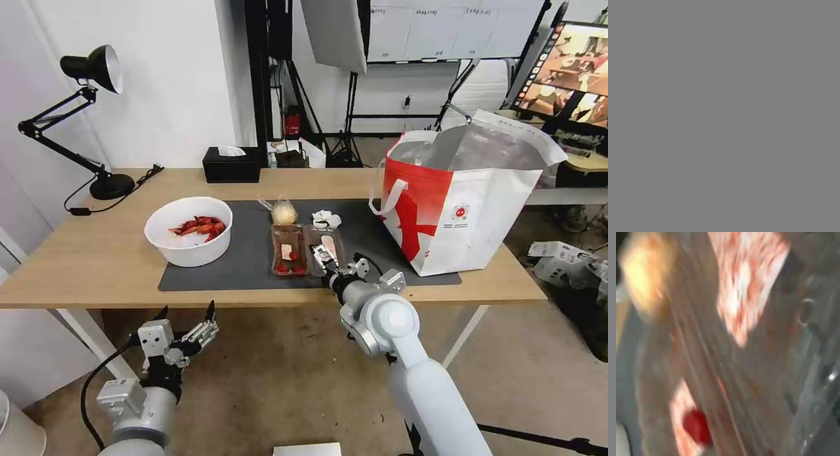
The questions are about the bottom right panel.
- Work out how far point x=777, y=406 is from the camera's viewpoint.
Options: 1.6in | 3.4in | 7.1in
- 7.1in
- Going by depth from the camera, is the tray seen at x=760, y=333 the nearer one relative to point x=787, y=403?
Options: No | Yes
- No
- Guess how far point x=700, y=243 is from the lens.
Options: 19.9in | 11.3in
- 11.3in
